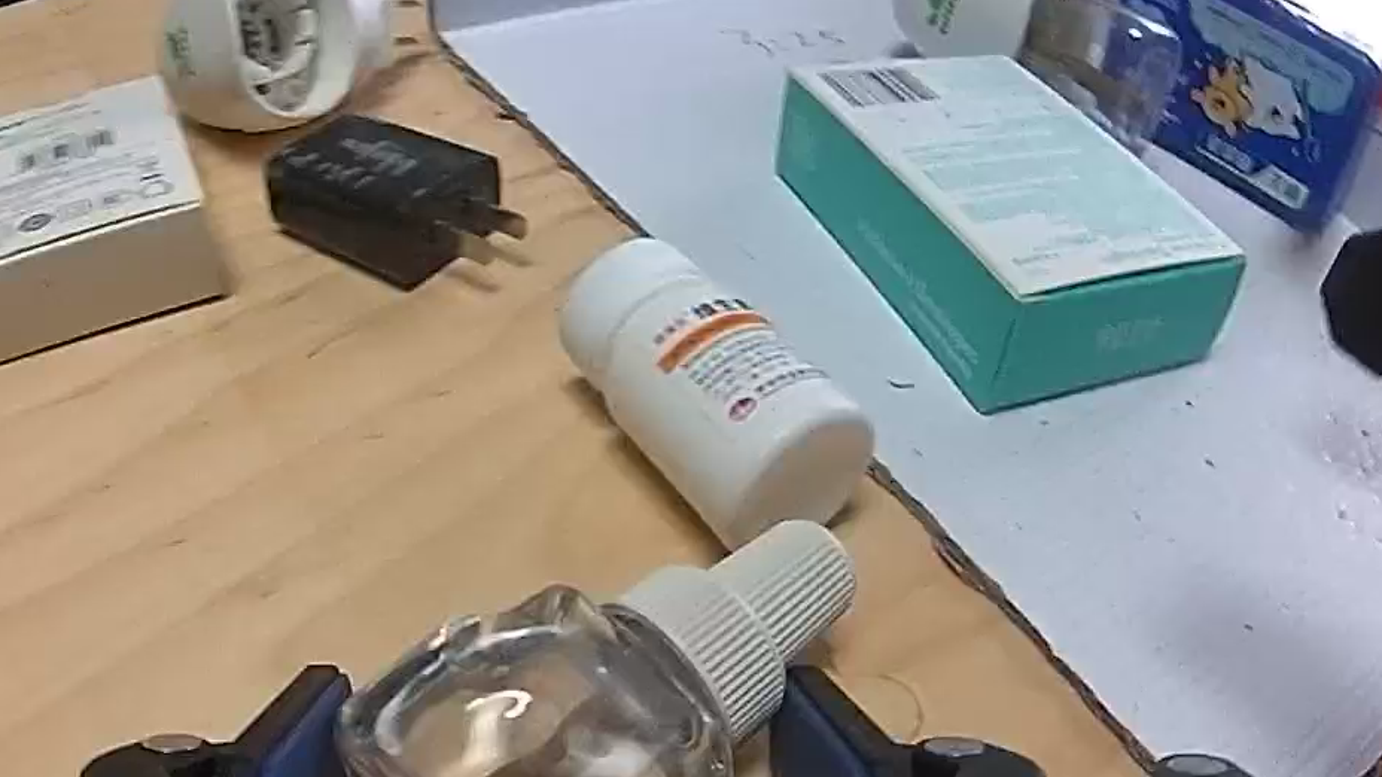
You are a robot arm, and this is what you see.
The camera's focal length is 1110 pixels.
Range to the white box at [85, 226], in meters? The depth is 0.22 m.
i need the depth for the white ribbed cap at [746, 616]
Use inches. That's 5 in.
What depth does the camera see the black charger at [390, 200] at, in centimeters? I'd say 24 cm.
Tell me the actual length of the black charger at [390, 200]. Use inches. Around 2 in long.
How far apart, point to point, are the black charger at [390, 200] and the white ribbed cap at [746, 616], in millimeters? Around 137 mm, point to point.
